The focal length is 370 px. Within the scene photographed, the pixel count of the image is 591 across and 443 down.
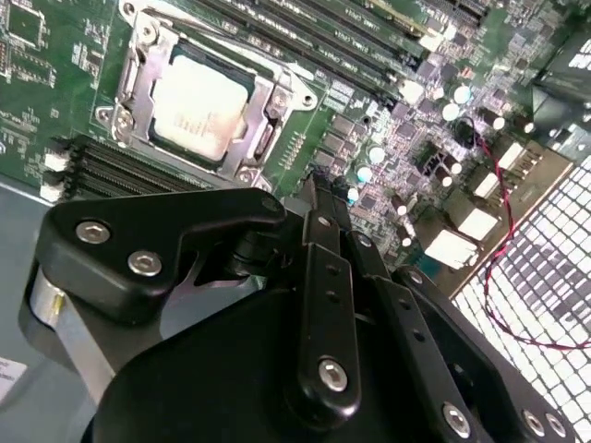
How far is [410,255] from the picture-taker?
9.06 inches

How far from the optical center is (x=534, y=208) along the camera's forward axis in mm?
172

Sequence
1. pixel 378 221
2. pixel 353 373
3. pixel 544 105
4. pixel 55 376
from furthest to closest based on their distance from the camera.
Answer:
pixel 378 221 → pixel 544 105 → pixel 55 376 → pixel 353 373

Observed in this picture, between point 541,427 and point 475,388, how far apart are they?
0.016m

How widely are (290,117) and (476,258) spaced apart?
123 millimetres

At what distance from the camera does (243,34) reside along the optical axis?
0.564 ft

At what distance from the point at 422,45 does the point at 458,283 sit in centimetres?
12.2

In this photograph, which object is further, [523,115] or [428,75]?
[523,115]

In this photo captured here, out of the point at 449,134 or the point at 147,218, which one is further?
the point at 449,134

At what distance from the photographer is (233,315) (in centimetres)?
7.4

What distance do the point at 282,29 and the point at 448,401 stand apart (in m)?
0.164

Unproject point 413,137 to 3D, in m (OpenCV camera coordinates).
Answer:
(0.063, -0.043, 0.195)

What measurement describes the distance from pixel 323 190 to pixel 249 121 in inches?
2.66

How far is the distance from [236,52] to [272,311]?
141 mm

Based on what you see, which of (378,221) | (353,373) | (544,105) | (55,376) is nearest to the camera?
(353,373)

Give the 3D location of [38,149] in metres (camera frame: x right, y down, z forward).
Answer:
(-0.146, -0.040, 0.207)

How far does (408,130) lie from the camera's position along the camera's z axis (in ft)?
0.629

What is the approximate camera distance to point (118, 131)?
19.5cm

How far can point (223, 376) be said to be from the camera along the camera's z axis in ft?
0.201

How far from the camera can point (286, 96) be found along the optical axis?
0.602 ft

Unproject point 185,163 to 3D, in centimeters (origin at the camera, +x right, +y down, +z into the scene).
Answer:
(-6.0, -3.1, 20.3)

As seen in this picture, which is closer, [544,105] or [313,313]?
[313,313]

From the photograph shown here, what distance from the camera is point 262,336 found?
0.238 feet
